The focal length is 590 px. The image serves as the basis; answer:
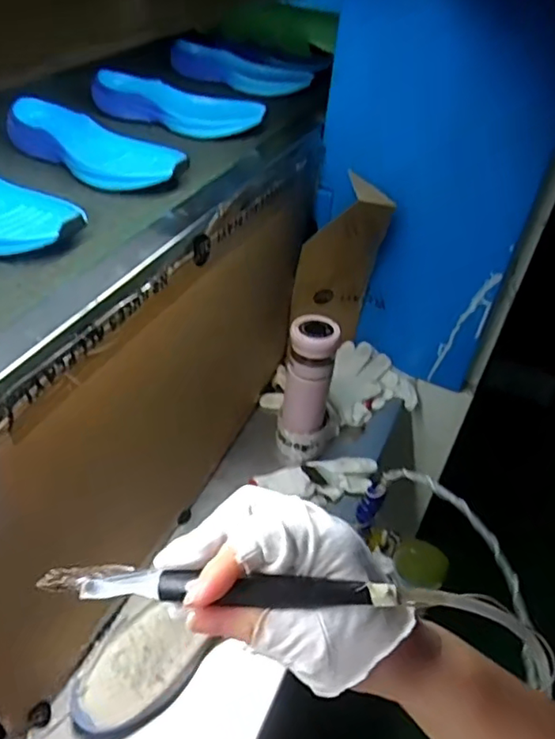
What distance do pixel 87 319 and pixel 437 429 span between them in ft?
2.59

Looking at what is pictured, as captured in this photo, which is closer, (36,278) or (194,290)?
(36,278)

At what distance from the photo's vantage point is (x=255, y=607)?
27.7 centimetres

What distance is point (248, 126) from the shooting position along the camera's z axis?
2.561ft

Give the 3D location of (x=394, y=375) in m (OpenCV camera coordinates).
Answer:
(0.209, 0.011, 1.067)

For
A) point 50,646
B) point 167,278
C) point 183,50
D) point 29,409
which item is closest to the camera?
point 29,409

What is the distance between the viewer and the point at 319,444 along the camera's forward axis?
3.034ft

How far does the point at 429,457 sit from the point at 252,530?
940 mm

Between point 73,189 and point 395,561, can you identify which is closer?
point 73,189

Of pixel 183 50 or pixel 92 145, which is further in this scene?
pixel 183 50

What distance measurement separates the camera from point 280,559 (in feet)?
0.89

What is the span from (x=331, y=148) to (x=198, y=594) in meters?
0.78

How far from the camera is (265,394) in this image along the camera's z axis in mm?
1028

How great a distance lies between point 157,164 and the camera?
67.5cm

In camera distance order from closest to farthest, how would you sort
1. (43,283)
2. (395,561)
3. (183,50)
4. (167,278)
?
1. (43,283)
2. (167,278)
3. (395,561)
4. (183,50)

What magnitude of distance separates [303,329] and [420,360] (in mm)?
312

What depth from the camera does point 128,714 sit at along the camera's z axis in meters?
0.63

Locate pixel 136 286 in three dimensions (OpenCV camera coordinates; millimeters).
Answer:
(-129, -76, 544)

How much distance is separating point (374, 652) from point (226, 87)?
0.91m

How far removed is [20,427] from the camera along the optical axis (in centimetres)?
44.2

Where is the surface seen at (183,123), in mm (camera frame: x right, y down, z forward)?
(-127, -332, 801)

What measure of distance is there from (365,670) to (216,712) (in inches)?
17.91

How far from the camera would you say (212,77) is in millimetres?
984
